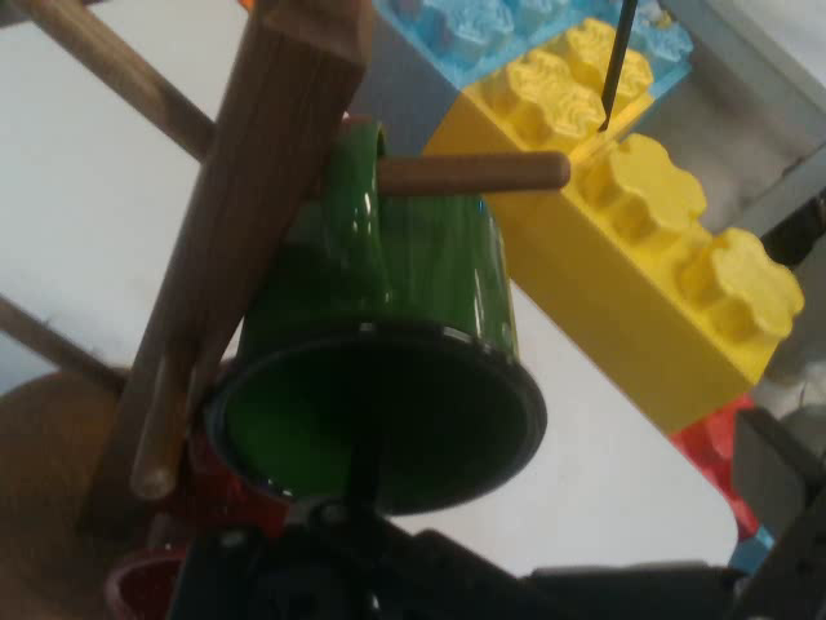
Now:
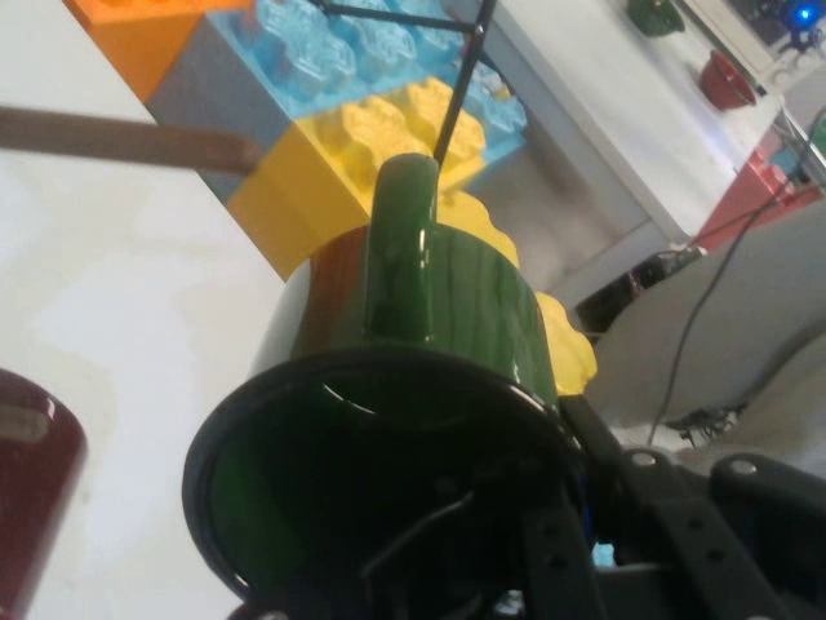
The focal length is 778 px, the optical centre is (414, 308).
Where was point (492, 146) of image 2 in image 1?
[659, 79]
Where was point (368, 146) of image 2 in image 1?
[536, 103]
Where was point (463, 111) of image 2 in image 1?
[628, 48]
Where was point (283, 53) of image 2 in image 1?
[443, 24]
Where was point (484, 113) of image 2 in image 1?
[647, 45]
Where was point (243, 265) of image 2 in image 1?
hidden
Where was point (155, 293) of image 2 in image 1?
hidden
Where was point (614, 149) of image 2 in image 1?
[794, 61]
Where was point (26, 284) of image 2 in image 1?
hidden
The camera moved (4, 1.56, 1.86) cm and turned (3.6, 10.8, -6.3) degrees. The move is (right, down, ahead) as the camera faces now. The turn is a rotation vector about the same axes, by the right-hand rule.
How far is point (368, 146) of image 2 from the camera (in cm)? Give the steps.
Match in image 1: (536, 103)
Lens distortion: small
Without the rotation = (536, 103) rotated by (-3.6, -10.8, 6.3) degrees = (406, 163)
Disparity in x = 406 - 368 = 38 px
Pixels from centre = 406 - 414 = -8 px
Depth = (focal length * move right - pixels from centre * move ahead) / disparity = (778 * 4 - (-8) * 1.86) / 38 = (3112 - (-14.88)) / 38 = 3126.88 / 38 = 82.3 cm
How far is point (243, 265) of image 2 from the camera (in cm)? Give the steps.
Match in image 1: hidden, so can't triangulate
Depth by eye ~ 53.7 cm
